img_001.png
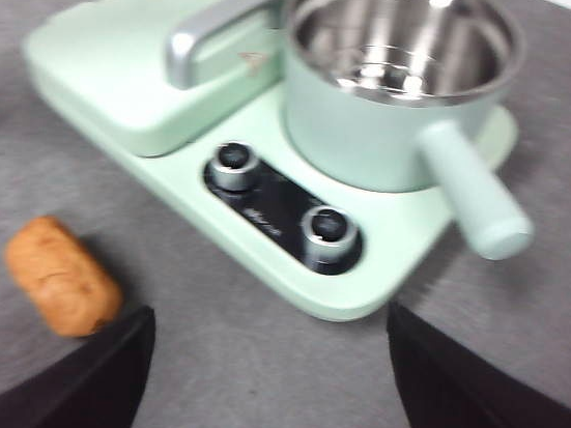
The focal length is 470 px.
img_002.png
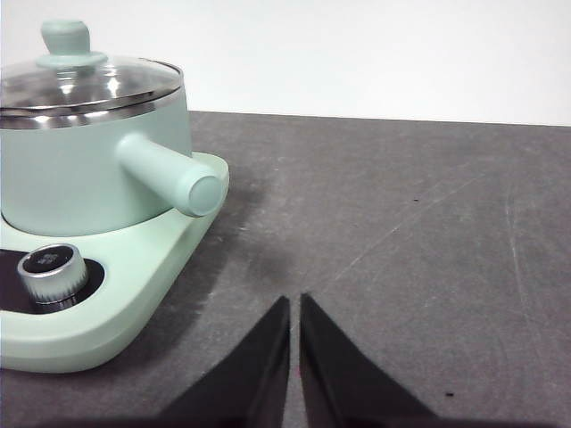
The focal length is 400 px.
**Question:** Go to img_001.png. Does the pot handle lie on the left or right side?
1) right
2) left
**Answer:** 1)

